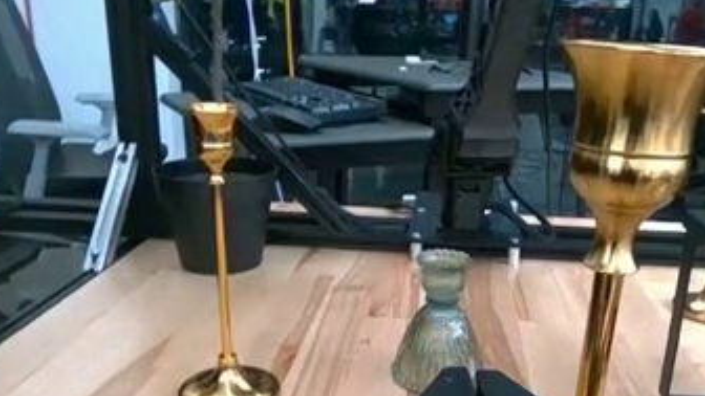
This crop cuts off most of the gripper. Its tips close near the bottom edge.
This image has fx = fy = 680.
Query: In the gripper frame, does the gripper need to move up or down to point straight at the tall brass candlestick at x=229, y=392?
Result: You'd move down.
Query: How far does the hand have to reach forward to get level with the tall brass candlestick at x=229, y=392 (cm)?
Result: Approx. 30 centimetres.
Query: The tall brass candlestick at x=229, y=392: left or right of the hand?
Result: Should be left.
